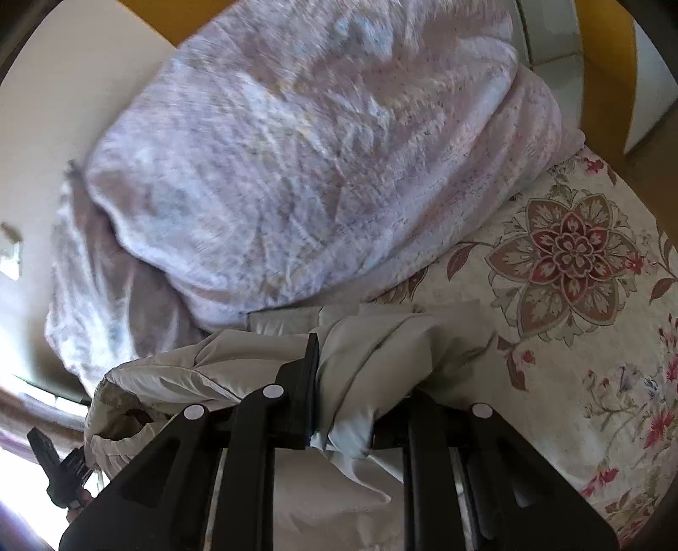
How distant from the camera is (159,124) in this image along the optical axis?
13.4 centimetres

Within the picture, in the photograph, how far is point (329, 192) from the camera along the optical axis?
188 millimetres

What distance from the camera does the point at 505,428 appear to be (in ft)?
0.178

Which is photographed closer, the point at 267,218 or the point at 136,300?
the point at 267,218

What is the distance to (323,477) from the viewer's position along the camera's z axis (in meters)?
0.167

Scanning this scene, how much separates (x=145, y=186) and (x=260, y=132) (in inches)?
4.45

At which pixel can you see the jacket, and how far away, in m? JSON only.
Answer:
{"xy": [178, 373], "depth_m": 0.133}

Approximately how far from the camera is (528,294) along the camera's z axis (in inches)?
7.33

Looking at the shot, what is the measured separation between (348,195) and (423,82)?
0.337 ft

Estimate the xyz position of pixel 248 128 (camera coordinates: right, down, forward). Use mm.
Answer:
(-57, -95, 141)

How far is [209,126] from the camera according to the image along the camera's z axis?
139 millimetres

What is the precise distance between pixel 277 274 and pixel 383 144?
14.6 centimetres

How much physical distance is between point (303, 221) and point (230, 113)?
0.337ft

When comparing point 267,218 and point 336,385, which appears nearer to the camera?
point 336,385

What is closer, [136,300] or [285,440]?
[285,440]

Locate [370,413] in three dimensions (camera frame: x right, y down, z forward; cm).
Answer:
(0.9, 3.9, 6.8)

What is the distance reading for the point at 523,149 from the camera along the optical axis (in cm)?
16.9

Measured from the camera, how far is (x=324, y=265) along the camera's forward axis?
23.2 cm
